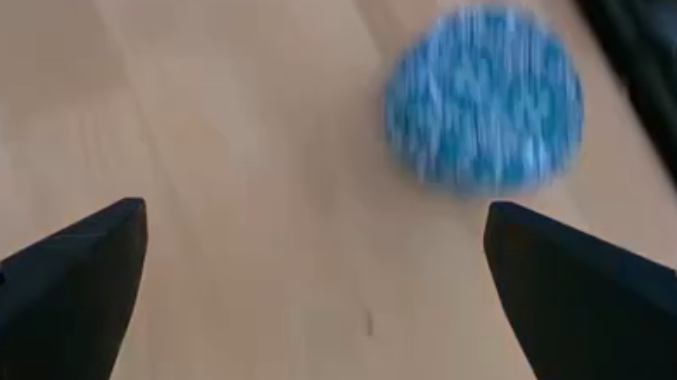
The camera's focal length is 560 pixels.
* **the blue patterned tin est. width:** 6 centimeters
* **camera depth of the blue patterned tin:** 17 centimeters
